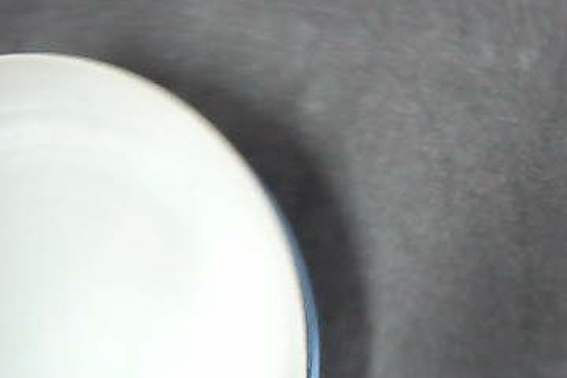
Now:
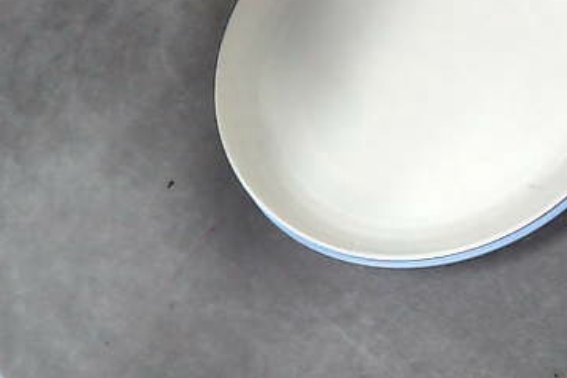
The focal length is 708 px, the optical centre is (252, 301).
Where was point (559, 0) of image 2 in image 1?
[185, 203]
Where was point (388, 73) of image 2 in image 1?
[9, 349]
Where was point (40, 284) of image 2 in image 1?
out of view
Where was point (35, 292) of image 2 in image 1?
out of view
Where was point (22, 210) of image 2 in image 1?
out of view
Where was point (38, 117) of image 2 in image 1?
out of view
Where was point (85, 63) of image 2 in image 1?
out of view
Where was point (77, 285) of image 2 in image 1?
out of view
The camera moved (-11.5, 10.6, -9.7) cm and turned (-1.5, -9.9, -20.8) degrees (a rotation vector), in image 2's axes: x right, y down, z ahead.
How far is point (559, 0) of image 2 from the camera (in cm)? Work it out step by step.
Match in image 1: (185, 203)
Lens distortion: small
With the camera's turn undone = (185, 203) rotated by (1.5, 9.9, 20.8) degrees = (348, 189)
Parallax in x = 348 - 559 = -211 px
Pixels from centre = 348 - 252 = 96 px
Depth = (focal length * move right - pixels from centre * move ahead) / parallax = (708 * (-11.5) - 96 * (-9.7)) / (-211) = (-8142 - (-931.2)) / (-211) = -7210.8 / (-211) = 34.2 cm
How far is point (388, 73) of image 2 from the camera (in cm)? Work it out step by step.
Match in image 1: (9, 349)
Lens distortion: small
With the camera's turn undone = (9, 349) rotated by (1.5, 9.9, 20.8) degrees = (139, 265)
Parallax in x = 139 - 388 = -249 px
Pixels from centre = 139 - 252 = -113 px
Depth = (focal length * move right - pixels from centre * move ahead) / parallax = (708 * (-11.5) - (-113) * (-9.7)) / (-249) = (-8142 - 1096.1) / (-249) = -9238.1 / (-249) = 37.1 cm
